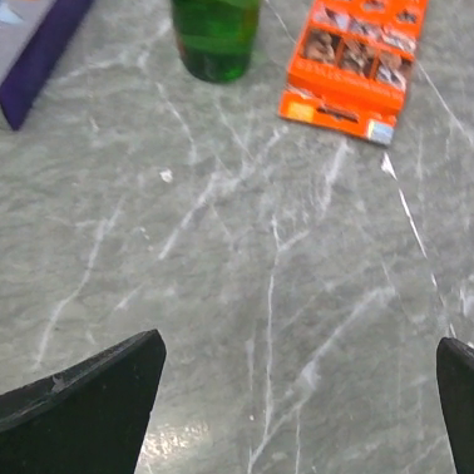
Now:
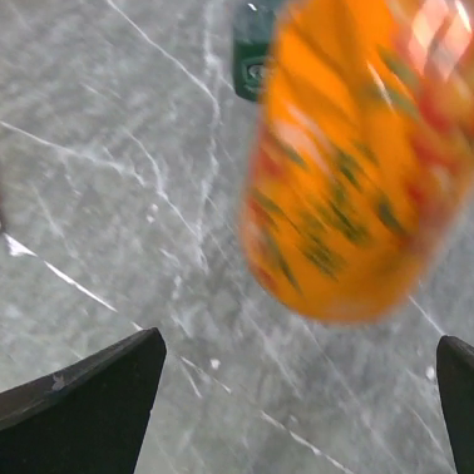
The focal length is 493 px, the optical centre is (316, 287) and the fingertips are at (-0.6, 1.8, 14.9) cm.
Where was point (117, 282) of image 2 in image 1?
[437, 238]
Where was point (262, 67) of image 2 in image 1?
out of view
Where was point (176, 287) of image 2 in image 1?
out of view
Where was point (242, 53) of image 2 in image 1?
out of view
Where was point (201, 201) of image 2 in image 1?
out of view
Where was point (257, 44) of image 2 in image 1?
out of view
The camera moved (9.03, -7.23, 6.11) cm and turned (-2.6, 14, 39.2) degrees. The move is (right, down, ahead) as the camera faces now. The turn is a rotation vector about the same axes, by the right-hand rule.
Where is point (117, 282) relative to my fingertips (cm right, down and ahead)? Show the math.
Same point in image 1: (437, 238)
Lens distortion: small
Corrected for the turn = (437, 238) rotated by (2.6, -14, -39.2) degrees = (259, 193)
Disparity in x = 259 - 117 = 142 px
Pixels from centre = 259 - 316 = -57 px
Depth = (focal length * move right - pixels from centre * move ahead) / disparity = (493 * 9.03 - (-57) * 6.11) / 142 = (4451.79 - (-348.27)) / 142 = 4800.06 / 142 = 33.8 cm
Right of the camera ≈ -13.8 cm
Down from the camera ≈ -0.3 cm
From the fingertips = (right, down, depth) - fingertips = (-13.8, -0.3, 33.8) - (-0.6, 1.8, 14.9) = (-13.2, -2.1, 18.9) cm
Would the fingertips close on that exact spot? no
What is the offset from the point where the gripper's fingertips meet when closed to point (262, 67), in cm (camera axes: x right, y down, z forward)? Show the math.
Same point in image 1: out of view, so can't triangulate
Estimated depth ≈ 34.8 cm
Right of the camera ≈ -3.9 cm
Down from the camera ≈ -15.7 cm
From the fingertips = (right, down, depth) - fingertips = (-3.9, -15.7, 34.8) - (-0.6, 1.8, 14.9) = (-3.3, -17.5, 19.9) cm
Would the fingertips close on that exact spot? no
